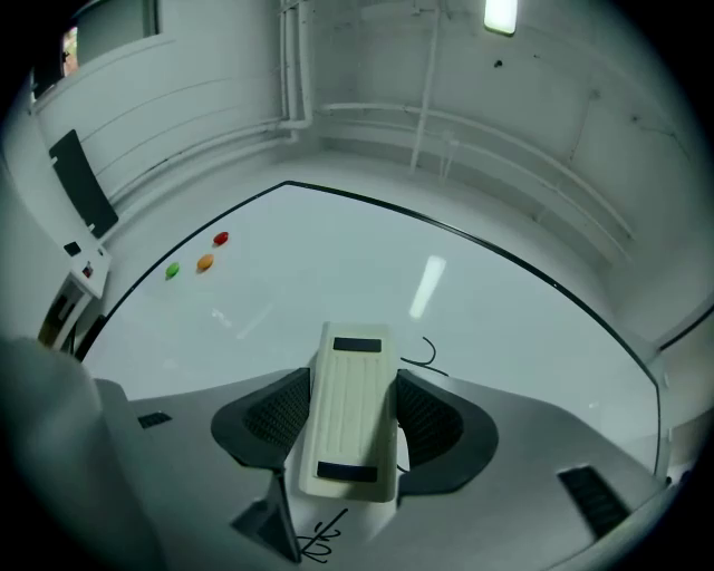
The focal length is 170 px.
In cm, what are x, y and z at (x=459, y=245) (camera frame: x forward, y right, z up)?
(22.5, 15.4, 5.9)

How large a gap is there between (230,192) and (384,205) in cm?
149.6

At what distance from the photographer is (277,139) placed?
1.380 m

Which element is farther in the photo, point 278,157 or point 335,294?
point 278,157

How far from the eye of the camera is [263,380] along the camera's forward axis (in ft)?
0.222

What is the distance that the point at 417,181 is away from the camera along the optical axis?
1.309m

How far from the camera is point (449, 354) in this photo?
0.434ft

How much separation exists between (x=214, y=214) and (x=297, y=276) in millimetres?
1200

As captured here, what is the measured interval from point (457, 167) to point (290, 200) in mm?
1914

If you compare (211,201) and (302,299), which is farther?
(211,201)

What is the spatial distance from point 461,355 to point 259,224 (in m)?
0.348

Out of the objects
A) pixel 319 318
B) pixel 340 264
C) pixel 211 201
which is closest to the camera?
pixel 319 318

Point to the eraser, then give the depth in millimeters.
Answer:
[350, 412], 78 millimeters

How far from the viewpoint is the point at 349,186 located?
1138 mm

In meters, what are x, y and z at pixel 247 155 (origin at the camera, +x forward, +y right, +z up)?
(1.277, -1.093, 1.315)

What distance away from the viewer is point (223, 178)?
3.988 ft

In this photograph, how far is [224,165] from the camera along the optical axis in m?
1.160

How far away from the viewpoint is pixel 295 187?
376 millimetres
